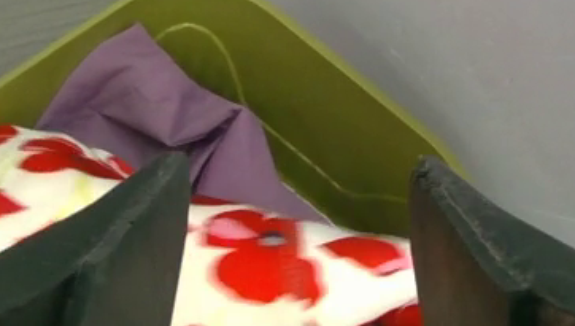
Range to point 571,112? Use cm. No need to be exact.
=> 40
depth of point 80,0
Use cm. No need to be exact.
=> 62
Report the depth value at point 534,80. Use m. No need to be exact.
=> 0.42
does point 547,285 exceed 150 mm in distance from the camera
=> nope
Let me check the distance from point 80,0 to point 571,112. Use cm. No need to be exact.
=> 44
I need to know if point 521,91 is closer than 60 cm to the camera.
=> yep
